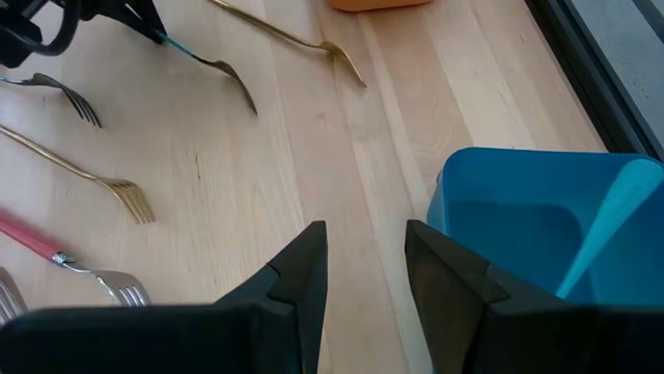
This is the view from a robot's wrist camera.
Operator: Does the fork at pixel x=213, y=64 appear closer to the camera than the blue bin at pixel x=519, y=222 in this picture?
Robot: Nope.
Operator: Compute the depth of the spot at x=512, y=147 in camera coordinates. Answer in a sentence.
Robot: Seen from the camera, the spot at x=512, y=147 lies at a depth of 26.5 cm.
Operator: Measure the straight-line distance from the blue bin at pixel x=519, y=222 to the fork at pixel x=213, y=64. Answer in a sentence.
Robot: The estimated distance from the fork at pixel x=213, y=64 to the blue bin at pixel x=519, y=222 is 28.0 cm.
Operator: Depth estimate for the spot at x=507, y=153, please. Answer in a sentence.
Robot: The distance from the camera to the spot at x=507, y=153 is 19.3 cm.
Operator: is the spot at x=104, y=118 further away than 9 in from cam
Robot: Yep.
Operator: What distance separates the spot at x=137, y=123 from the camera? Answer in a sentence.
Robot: Looking through the camera, the spot at x=137, y=123 is about 28.0 cm away.
